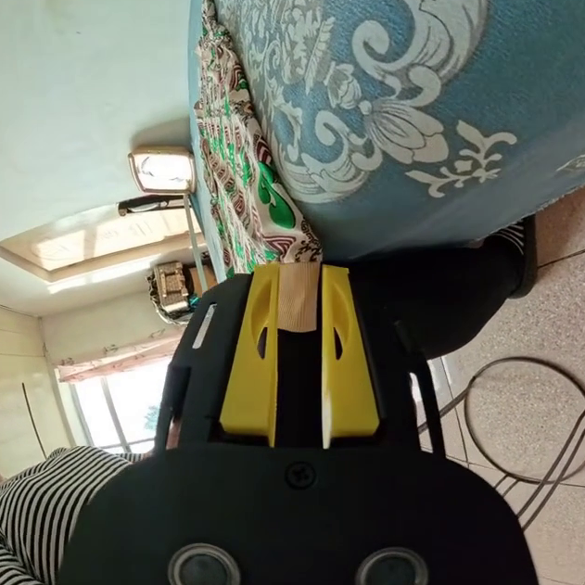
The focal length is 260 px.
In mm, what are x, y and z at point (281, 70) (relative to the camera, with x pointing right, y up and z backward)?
(-12, 197, -182)

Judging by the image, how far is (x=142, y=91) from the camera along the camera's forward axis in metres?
1.026

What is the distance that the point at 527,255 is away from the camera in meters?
0.476

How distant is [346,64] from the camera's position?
11.0 centimetres

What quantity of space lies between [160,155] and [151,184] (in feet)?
1.117

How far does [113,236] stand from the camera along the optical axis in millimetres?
2535

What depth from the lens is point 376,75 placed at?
102 millimetres

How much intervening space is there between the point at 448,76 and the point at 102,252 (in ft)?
12.029

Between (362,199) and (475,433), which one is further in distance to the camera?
(475,433)

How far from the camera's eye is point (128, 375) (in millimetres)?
4080

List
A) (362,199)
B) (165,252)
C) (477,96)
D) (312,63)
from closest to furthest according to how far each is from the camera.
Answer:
(477,96) < (312,63) < (362,199) < (165,252)

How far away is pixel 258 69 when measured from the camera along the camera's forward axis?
0.764 feet

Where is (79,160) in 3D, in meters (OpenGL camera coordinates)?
(-1.475, 0.864, -1.283)

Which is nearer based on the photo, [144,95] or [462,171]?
[462,171]

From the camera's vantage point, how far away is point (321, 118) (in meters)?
0.153

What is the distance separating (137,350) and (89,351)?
904 millimetres

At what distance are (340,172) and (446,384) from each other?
1184mm

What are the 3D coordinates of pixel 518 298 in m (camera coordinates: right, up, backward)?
(0.647, -0.027, -0.576)

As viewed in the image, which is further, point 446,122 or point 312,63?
point 312,63

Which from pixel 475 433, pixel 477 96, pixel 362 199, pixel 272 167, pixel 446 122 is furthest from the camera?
pixel 475 433

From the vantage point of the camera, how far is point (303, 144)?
0.184m

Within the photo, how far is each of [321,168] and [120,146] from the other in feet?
6.136

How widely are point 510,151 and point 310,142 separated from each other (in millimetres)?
140
